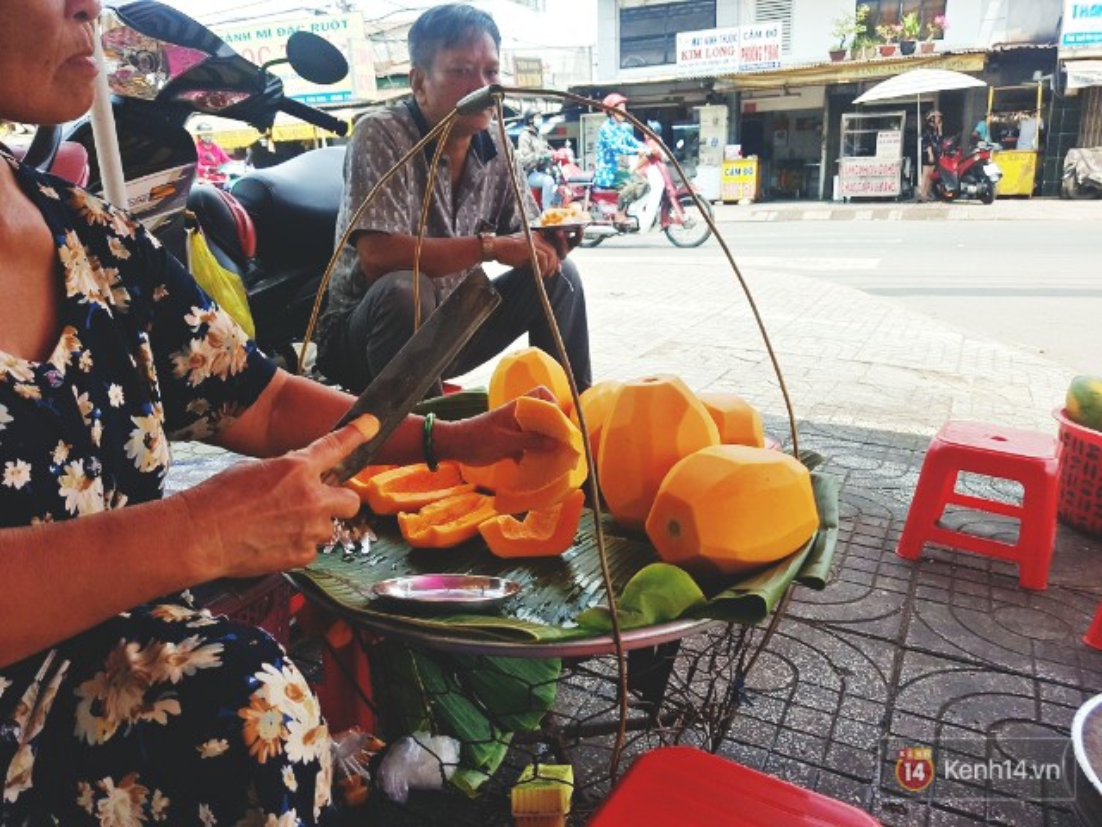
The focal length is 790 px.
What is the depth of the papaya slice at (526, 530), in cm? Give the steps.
Edges: (479, 534), (584, 500)
Real span: about 18.9 cm
Apparent span = sqrt((584 - 479)^2 + (534 - 500)^2) = 110 px
Depth = focal length * real span / apparent span = 790 * 18.9 / 110 = 135.7 cm
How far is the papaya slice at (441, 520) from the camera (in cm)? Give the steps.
Edges: (402, 536), (495, 504)
Real span: about 17.6 cm
Apparent span = sqrt((495 - 402)^2 + (536 - 504)^2) = 98 px
Depth = focal length * real span / apparent span = 790 * 17.6 / 98 = 141.9 cm
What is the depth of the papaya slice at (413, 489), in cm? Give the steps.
Edges: (366, 502), (462, 474)
Real span: about 19.3 cm
Apparent span = sqrt((462 - 366)^2 + (502 - 474)^2) = 100 px
Depth = focal length * real span / apparent span = 790 * 19.3 / 100 = 152.5 cm
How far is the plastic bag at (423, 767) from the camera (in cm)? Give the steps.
Edges: (378, 767), (457, 767)
Real span: about 15.8 cm
Apparent span = 457 - 378 = 79 px
Depth = focal length * real span / apparent span = 790 * 15.8 / 79 = 158.0 cm
